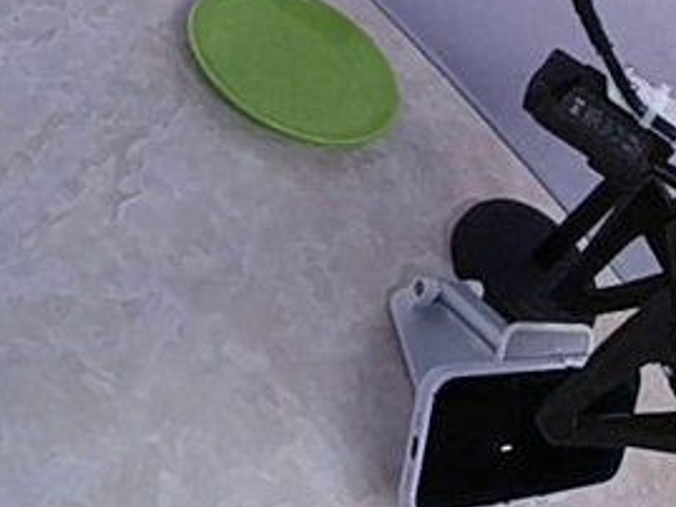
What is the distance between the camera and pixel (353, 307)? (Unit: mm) Approximately 498 millimetres.
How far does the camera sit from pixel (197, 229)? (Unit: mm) About 475 millimetres from the camera.
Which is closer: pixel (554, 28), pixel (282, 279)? Pixel (282, 279) is closer to the camera.
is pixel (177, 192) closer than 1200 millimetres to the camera yes
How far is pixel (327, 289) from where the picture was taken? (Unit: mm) Estimated at 495 millimetres.
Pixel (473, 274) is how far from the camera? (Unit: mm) It's about 553 millimetres away.
